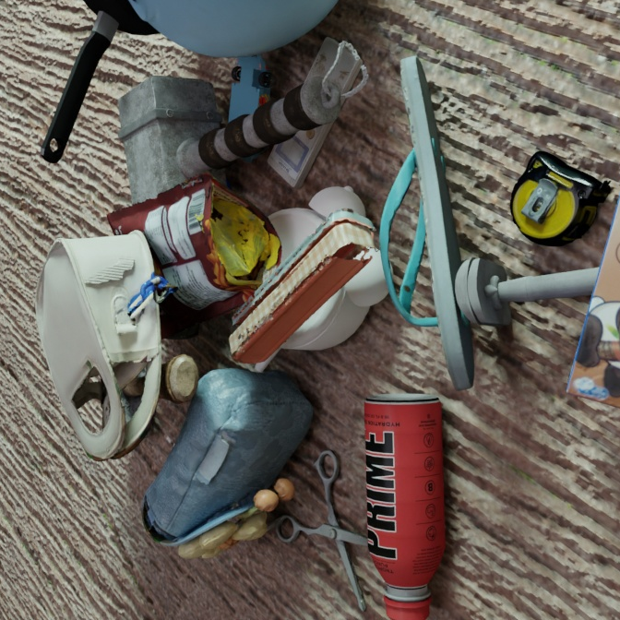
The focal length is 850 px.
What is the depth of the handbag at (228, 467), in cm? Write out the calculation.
Endpoints: (271, 371), (188, 544)
Actual size ~ 18.0 cm
Apparent size = sqrt((271 - 188)**2 + (544 - 371)**2) = 192 px
Depth = focal length * actual size / apparent size = 850 * 18.0 / 192 = 79.7 cm
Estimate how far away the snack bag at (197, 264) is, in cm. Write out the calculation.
Endpoints: (107, 216), (278, 263)
Actual size ~ 16.2 cm
Apparent size = sqrt((278 - 107)**2 + (263 - 216)**2) = 177 px
Depth = focal length * actual size / apparent size = 850 * 16.2 / 177 = 77.8 cm
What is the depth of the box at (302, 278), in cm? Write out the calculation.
Endpoints: (230, 356), (368, 220)
Actual size ~ 15.3 cm
Apparent size = sqrt((368 - 230)**2 + (356 - 220)**2) = 194 px
Depth = focal length * actual size / apparent size = 850 * 15.3 / 194 = 67.0 cm
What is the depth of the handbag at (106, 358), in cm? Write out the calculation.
Endpoints: (87, 238), (109, 459)
Actual size ~ 20.8 cm
Apparent size = sqrt((109 - 87)**2 + (459 - 238)**2) = 222 px
Depth = focal length * actual size / apparent size = 850 * 20.8 / 222 = 79.6 cm
